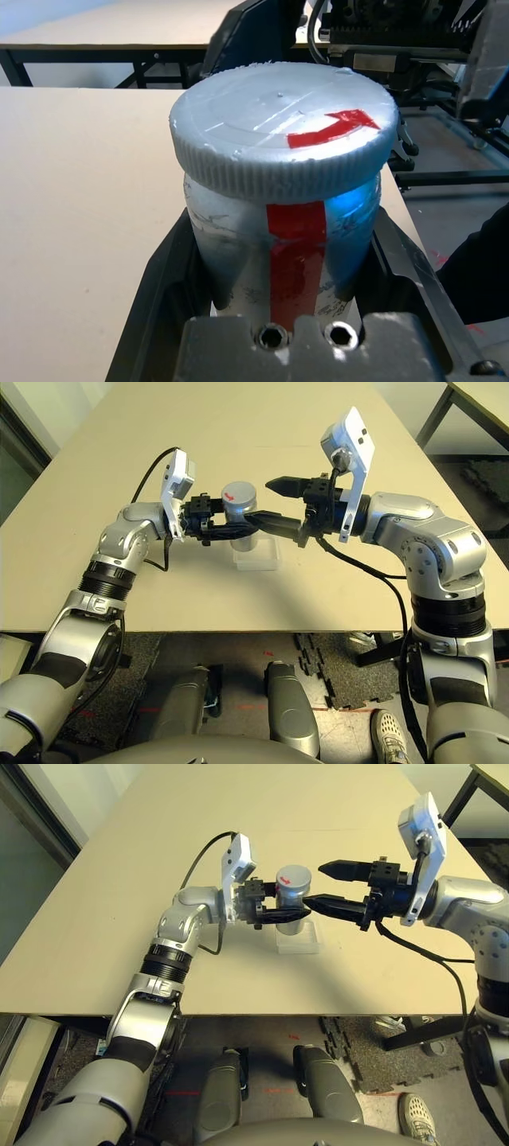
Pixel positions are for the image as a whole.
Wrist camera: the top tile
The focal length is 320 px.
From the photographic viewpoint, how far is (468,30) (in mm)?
128

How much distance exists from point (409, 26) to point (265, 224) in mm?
121

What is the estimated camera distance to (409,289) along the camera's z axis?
0.08m

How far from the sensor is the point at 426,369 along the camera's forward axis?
0.06 metres

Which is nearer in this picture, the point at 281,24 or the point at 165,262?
the point at 165,262

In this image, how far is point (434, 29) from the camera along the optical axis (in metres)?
0.13

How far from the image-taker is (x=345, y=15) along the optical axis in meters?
0.15

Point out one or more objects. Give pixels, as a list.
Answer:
- ribbed grey cap (282, 128)

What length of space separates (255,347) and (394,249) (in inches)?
2.06

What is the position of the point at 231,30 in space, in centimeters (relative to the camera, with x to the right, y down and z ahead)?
(-1.0, -6.5, 12.3)

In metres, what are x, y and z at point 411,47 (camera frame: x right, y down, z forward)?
(0.070, -0.066, 0.139)

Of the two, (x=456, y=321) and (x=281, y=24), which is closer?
(x=456, y=321)

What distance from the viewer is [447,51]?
0.13m

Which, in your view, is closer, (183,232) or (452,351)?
(452,351)

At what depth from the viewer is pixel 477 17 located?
127mm

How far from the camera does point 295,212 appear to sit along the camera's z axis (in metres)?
0.07

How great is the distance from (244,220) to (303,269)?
22mm
